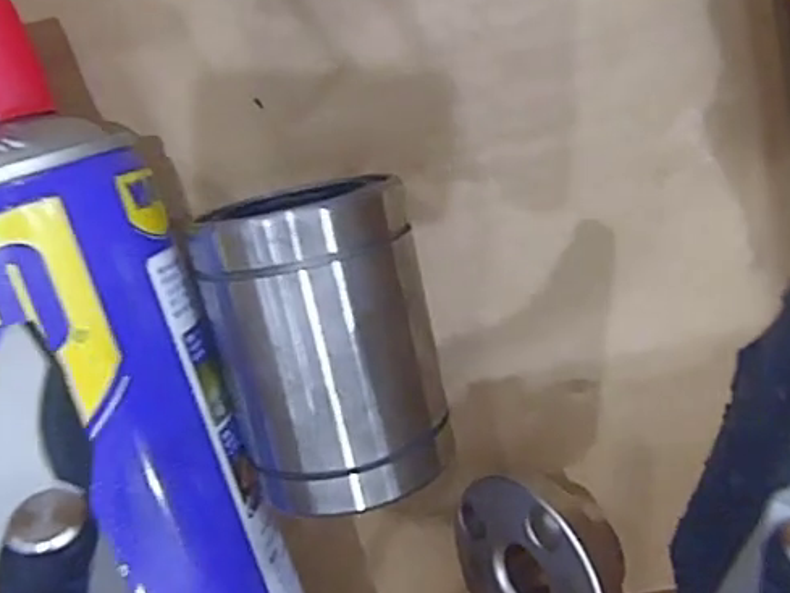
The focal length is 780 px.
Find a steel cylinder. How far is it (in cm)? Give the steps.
Pixel: (319, 343)
Opposite edges: (225, 372), (429, 330)
Apparent size = sqrt((429 - 225)^2 + (372 - 330)^2) = 208 px
Physical size: about 4.6 cm
Distance = focal length * physical size / apparent size = 780 * 4.6 / 208 = 17.2 cm
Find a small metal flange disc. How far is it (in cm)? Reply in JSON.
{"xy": [537, 574], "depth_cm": 21.0}
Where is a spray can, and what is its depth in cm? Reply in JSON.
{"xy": [100, 388], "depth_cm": 16.3}
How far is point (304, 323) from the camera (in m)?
0.16
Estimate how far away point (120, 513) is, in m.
0.17
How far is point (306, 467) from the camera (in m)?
0.17
